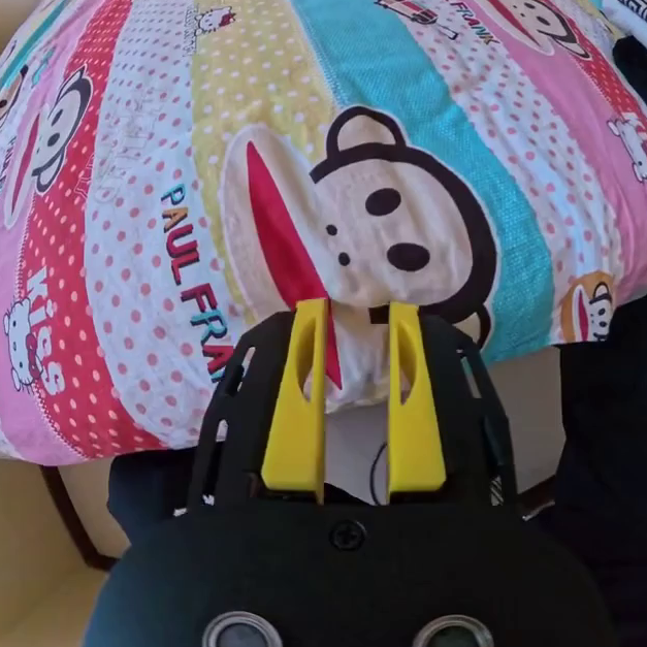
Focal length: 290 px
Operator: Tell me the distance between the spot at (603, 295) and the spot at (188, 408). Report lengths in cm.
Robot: Close to 32.4 cm.
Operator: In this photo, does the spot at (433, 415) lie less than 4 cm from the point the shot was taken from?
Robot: no
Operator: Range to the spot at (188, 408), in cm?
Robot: That's 18.7 cm.
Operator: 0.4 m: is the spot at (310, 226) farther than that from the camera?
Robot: no
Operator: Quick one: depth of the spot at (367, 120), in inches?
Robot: Depth: 7.0 in.
